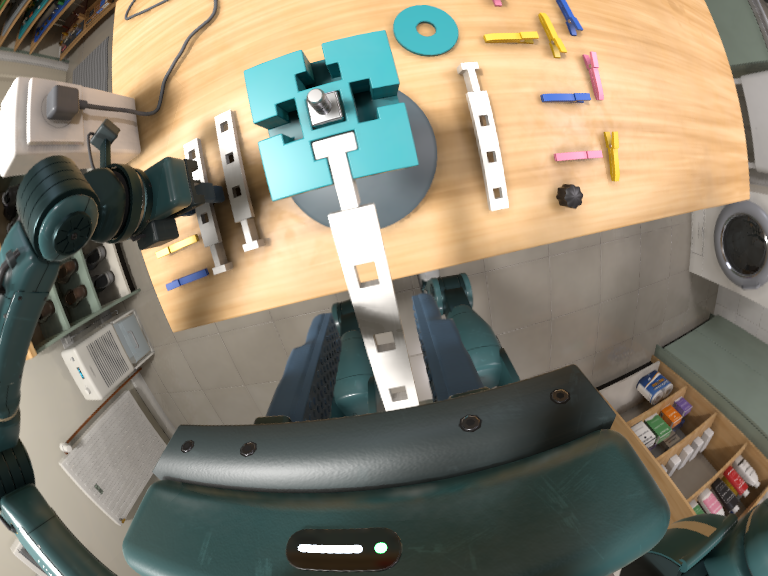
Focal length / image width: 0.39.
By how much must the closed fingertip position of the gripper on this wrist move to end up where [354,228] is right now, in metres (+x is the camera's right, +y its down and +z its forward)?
(-0.010, -0.047, -0.005)

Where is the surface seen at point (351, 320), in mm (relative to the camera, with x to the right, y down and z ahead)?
(-80, 80, 722)

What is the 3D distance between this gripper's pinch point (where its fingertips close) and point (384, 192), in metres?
0.205

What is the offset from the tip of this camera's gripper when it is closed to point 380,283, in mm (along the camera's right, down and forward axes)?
(3, -19, 8)

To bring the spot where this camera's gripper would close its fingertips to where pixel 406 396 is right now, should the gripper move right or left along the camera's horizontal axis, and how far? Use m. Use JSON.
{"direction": "right", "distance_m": 0.020}

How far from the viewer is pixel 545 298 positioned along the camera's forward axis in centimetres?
130.1

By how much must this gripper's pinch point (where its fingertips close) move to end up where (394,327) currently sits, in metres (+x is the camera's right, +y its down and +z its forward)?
(0.010, 0.006, 0.019)

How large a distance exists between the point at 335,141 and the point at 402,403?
0.169m

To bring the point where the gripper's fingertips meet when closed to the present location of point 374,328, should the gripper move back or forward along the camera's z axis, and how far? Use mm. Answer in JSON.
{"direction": "forward", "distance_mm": 19}

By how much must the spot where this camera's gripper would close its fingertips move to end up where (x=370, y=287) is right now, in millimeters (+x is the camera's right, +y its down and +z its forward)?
(-3, -17, 8)

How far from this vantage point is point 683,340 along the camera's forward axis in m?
1.294

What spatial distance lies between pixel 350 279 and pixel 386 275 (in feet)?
0.064

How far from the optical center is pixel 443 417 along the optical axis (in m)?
0.058

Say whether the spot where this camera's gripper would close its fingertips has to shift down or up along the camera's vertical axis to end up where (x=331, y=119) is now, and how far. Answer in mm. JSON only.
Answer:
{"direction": "up", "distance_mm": 97}

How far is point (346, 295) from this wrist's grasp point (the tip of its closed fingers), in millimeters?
1147

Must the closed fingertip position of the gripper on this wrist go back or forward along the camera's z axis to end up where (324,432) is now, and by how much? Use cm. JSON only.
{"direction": "back", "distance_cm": 9.2}

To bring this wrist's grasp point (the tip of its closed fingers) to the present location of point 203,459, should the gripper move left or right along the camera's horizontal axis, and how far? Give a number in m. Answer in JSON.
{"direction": "left", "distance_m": 0.040}

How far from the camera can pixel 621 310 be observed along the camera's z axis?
1.333m

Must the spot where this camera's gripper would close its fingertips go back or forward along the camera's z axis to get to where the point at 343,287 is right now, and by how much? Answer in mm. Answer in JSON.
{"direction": "forward", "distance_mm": 217}
